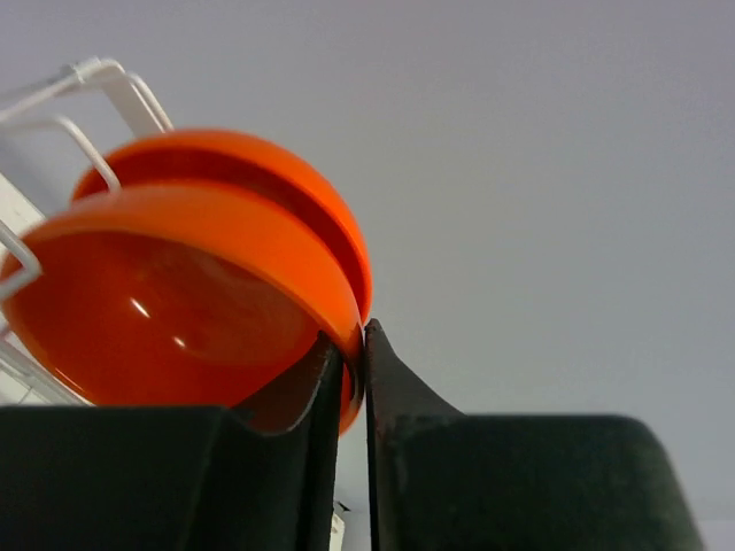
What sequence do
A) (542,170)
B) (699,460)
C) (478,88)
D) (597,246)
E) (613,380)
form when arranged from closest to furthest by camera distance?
(478,88)
(542,170)
(597,246)
(613,380)
(699,460)

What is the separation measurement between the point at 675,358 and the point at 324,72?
412 millimetres

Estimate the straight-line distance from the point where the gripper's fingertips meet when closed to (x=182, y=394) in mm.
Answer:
76

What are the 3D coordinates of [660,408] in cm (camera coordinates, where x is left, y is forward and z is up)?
(-31.8, 49.2, -14.3)

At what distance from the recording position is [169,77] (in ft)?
0.969

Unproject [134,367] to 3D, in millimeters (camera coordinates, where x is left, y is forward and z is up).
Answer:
(91, 169, -34)

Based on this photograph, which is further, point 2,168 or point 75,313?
point 2,168

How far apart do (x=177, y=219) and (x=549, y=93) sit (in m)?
0.244

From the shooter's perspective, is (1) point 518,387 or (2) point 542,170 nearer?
(2) point 542,170

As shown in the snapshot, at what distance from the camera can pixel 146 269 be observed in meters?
0.167

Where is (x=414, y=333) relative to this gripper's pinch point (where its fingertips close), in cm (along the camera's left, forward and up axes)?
(-4.8, 30.6, -3.1)

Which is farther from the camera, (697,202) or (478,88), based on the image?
(697,202)

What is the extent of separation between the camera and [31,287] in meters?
0.134

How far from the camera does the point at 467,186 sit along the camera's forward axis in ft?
1.062

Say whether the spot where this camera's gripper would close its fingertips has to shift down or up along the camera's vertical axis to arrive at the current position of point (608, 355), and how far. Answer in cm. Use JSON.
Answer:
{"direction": "down", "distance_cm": 5.1}

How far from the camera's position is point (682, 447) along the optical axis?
0.546 meters

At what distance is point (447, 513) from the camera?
3.0 centimetres

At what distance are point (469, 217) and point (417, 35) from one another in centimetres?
13.6

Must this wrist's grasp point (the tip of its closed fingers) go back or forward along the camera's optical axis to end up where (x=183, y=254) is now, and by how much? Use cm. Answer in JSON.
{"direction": "forward", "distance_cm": 2.1}

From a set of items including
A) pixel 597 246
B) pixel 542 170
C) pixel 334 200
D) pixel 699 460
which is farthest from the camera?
pixel 699 460

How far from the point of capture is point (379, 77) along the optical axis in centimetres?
27.7

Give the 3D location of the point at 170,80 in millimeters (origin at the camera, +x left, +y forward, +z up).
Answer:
(137, 297, 133)

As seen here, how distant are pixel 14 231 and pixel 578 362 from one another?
0.520 metres

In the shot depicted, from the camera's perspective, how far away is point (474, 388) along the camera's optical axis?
51.1 cm

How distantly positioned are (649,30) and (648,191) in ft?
0.355

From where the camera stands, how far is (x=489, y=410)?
542mm

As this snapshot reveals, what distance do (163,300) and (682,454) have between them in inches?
25.29
